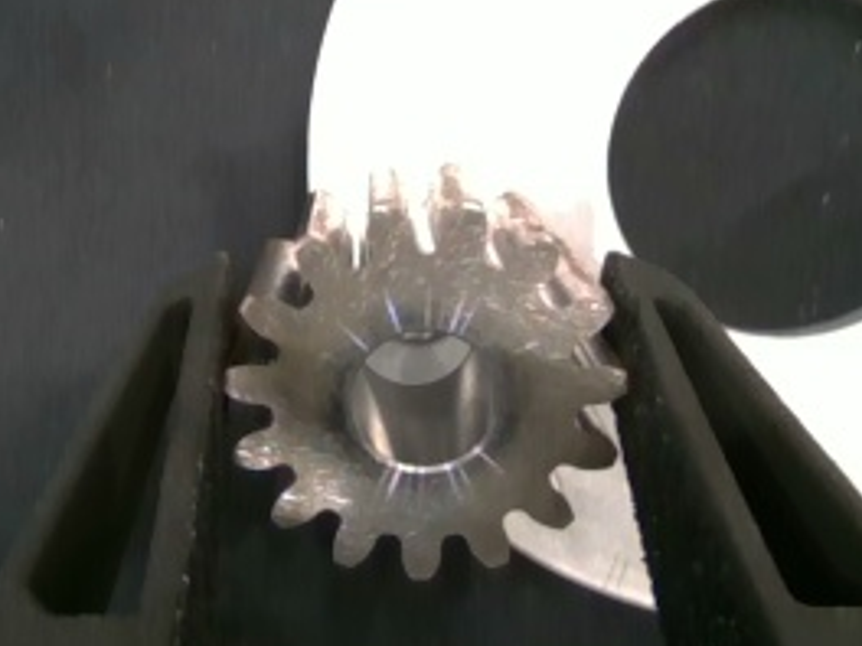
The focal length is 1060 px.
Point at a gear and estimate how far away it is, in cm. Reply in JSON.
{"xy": [471, 370], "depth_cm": 10.7}
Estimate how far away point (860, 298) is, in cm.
15.3
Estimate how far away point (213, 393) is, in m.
0.10
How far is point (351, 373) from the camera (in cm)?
10.8
